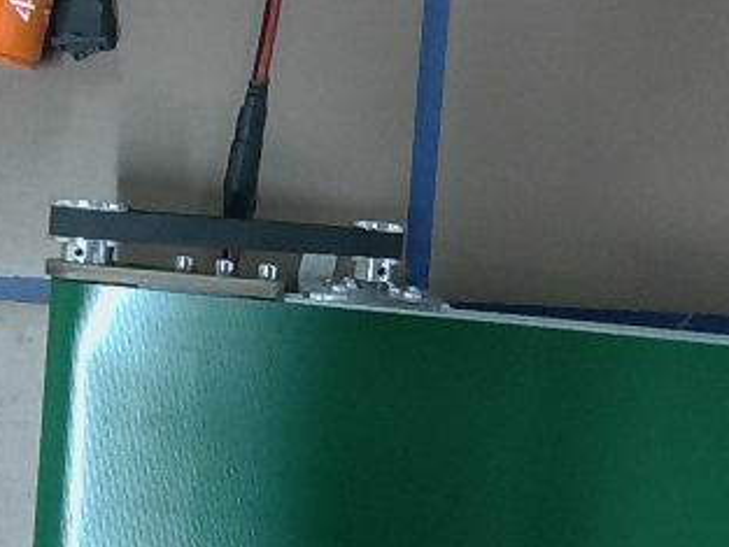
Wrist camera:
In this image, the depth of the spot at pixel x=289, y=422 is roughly 36cm.
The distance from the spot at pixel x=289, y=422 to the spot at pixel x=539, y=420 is 8cm.
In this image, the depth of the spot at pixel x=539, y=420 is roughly 37cm.
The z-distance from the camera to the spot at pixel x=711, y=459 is 37cm.
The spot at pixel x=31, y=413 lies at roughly 43cm from the camera.
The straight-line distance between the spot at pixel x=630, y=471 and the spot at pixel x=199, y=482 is 15cm.
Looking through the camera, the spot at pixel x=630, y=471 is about 37cm away.
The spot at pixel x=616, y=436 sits 37cm from the camera.
